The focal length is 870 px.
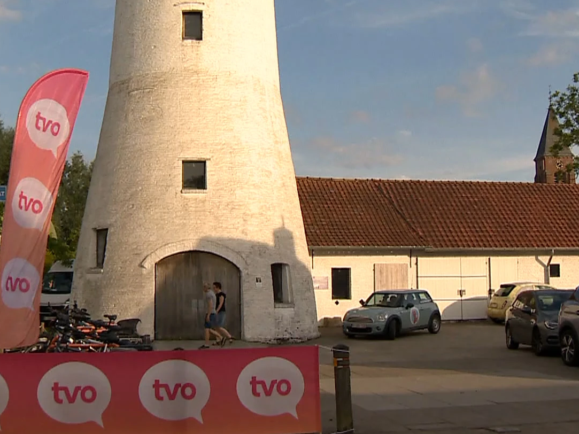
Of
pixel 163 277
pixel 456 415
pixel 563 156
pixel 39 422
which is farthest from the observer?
pixel 563 156

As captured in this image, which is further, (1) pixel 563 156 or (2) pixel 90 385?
(1) pixel 563 156

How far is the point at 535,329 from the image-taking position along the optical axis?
20.4 meters

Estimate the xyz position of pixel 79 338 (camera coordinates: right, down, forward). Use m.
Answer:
(-3.52, 2.02, 14.61)

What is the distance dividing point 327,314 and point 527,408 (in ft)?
62.6

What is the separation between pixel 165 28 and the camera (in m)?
24.6

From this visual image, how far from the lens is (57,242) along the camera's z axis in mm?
48216

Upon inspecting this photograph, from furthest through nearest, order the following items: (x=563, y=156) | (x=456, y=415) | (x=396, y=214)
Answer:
1. (x=563, y=156)
2. (x=396, y=214)
3. (x=456, y=415)

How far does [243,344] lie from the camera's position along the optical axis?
23243mm

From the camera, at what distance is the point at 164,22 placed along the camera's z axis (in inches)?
968

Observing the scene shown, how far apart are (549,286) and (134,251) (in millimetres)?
17472

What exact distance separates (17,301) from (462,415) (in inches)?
253

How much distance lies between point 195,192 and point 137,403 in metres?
14.2

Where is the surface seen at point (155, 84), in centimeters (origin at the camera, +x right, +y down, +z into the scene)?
(-375, -372, 2441)

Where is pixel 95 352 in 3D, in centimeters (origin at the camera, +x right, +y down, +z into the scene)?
(-229, 160, 1029)

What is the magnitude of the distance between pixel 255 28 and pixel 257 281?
744 centimetres

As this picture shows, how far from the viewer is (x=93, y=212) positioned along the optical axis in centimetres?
2527

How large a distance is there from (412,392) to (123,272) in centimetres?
1143

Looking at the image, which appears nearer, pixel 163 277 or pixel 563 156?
pixel 163 277

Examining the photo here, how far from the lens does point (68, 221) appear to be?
59.7 metres

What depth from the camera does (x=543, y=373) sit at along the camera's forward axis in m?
17.1

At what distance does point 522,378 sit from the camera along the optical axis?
1640 cm
